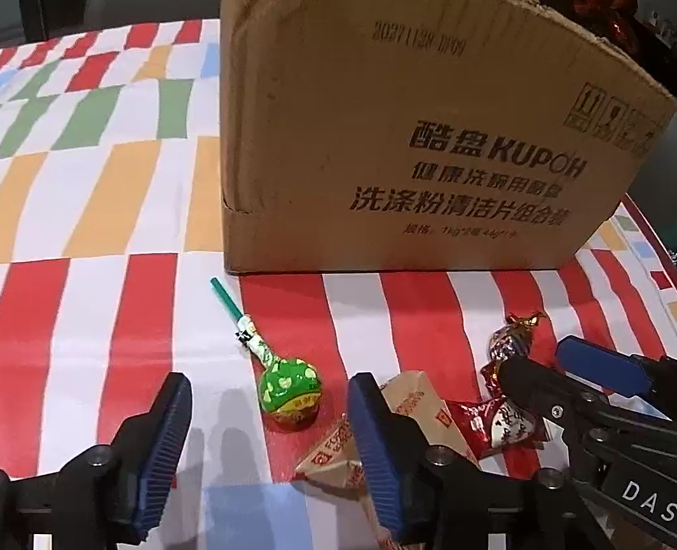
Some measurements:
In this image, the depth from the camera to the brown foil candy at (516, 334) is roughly 187 mm.
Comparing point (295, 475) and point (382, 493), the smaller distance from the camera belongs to point (382, 493).
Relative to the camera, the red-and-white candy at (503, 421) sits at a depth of 153 mm.
